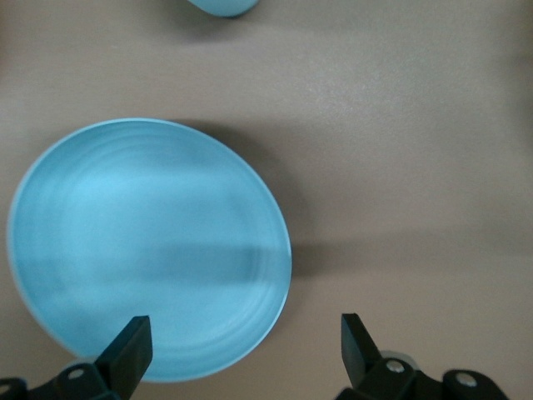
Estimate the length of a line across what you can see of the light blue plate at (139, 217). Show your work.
Actual span ≈ 20.3 cm
Edges: (14, 199), (286, 295)
Apparent span = √((286 − 14)² + (295 − 199)²) = 288 px
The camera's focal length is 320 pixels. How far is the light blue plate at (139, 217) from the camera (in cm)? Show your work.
Distance from the camera = focal length × actual span / apparent span = 320 × 20.3 / 288 = 22.6 cm
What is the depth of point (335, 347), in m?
0.267
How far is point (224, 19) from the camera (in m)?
0.207
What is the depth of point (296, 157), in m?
0.229
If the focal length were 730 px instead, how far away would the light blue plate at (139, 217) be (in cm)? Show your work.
Distance from the camera = focal length × actual span / apparent span = 730 × 20.3 / 288 = 51.5 cm
